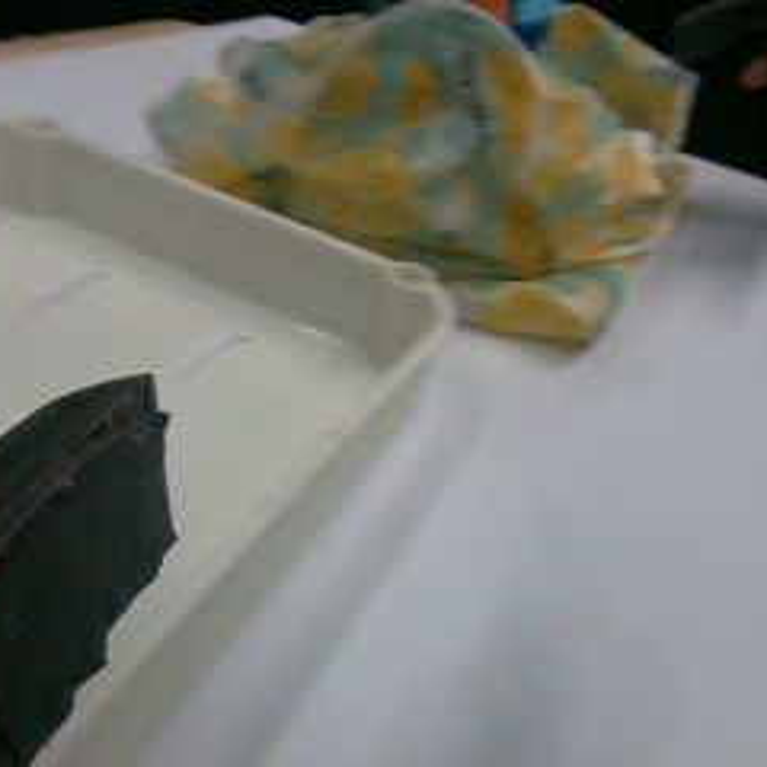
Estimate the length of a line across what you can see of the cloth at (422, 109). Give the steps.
Physical span ≈ 19.4 cm
Edge pixels: (287, 38), (654, 232)
Apparent span = √((654 - 287)² + (232 - 38)²) = 415 px
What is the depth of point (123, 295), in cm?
25.3
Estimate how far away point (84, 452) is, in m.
0.074
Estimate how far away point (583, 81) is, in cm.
43.0
